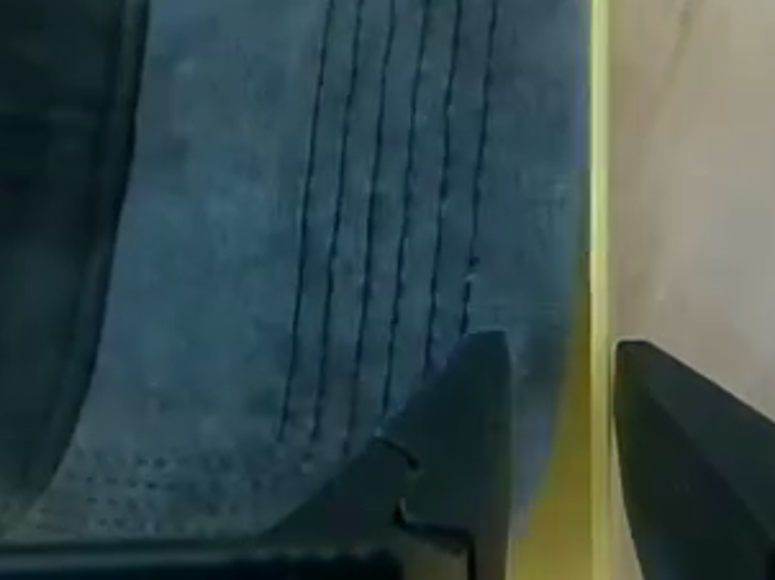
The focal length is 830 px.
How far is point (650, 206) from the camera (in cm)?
16.4
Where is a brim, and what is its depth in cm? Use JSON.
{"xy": [352, 221], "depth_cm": 12.4}
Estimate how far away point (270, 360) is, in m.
0.12
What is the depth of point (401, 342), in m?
0.12
